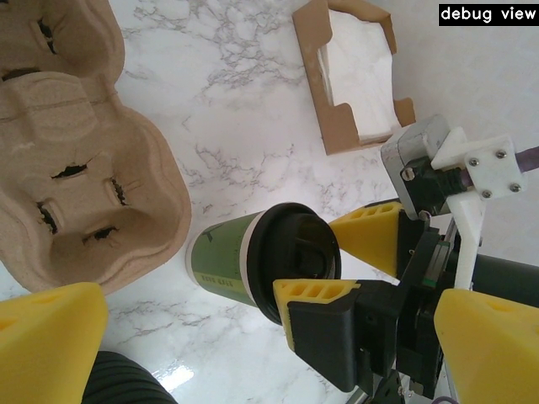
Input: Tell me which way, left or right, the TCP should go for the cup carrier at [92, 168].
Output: left
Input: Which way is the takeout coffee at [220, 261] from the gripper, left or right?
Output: left
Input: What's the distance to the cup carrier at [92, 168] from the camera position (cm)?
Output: 22.2 cm
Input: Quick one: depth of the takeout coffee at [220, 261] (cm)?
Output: 25.0 cm
